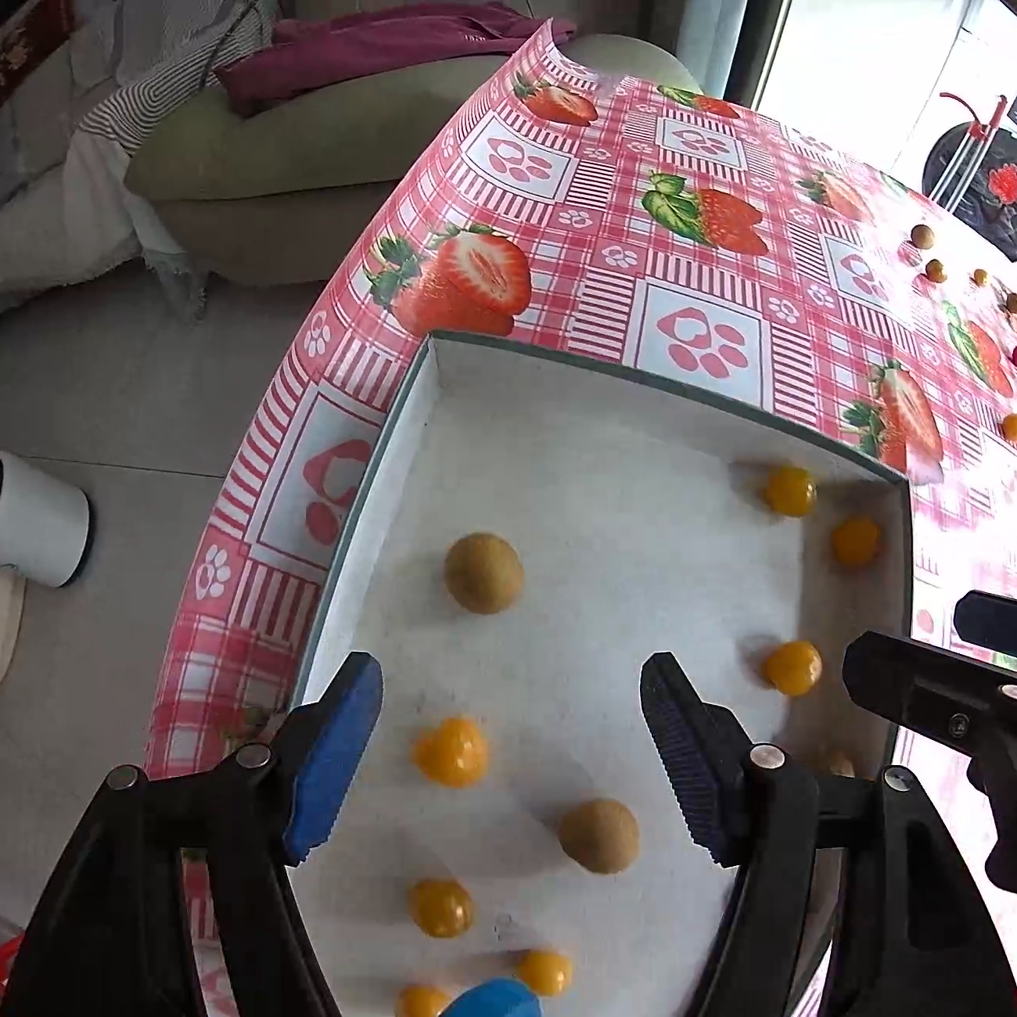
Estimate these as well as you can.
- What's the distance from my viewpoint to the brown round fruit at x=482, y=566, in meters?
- I'd say 0.150 meters.
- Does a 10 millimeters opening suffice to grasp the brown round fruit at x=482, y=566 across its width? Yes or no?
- No
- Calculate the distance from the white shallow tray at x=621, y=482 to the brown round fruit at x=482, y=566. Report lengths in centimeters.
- My estimate is 6.8 centimeters.
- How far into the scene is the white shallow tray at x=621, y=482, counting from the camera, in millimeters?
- Around 183 millimeters.
